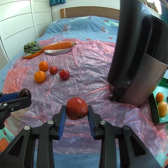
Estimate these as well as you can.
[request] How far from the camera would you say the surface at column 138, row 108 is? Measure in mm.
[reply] 172 mm
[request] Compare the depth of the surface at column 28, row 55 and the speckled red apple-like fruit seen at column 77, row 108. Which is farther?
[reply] the surface at column 28, row 55
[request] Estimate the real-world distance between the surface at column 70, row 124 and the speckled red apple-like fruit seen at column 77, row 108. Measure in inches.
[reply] 3.5 in
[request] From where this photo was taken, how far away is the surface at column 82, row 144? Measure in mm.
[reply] 133 mm
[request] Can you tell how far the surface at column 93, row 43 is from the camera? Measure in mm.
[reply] 482 mm
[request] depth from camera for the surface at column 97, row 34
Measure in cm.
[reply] 73.2 cm
